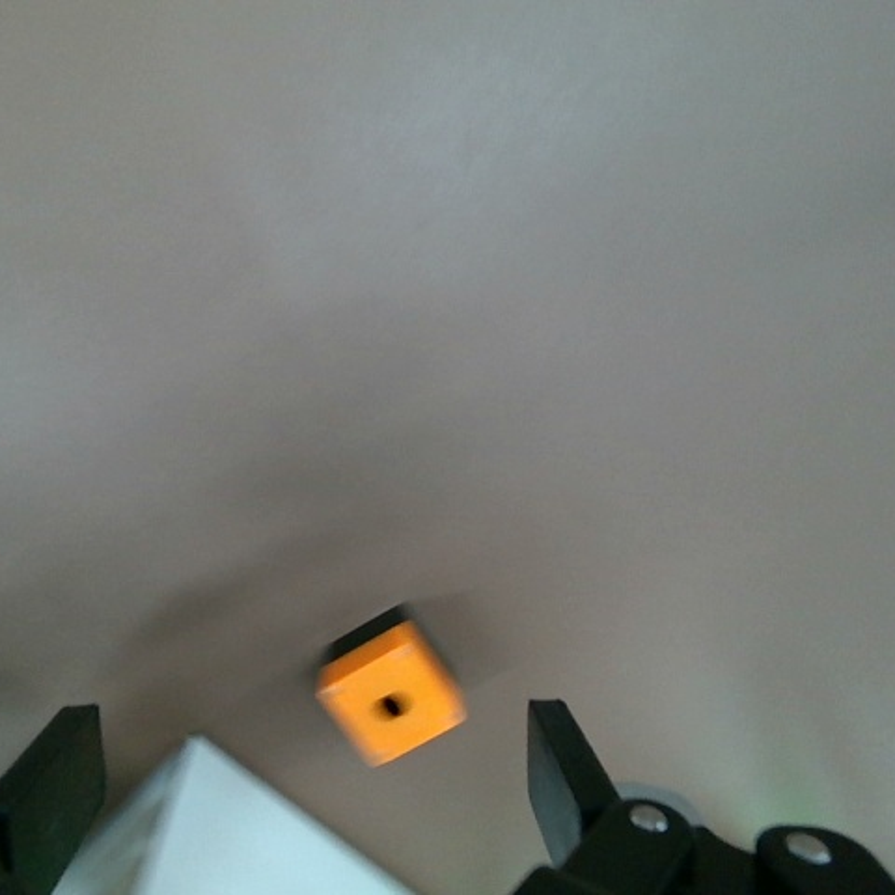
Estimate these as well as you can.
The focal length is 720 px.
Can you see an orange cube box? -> Yes
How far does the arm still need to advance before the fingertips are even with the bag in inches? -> I don't see the bag anywhere in the frame.
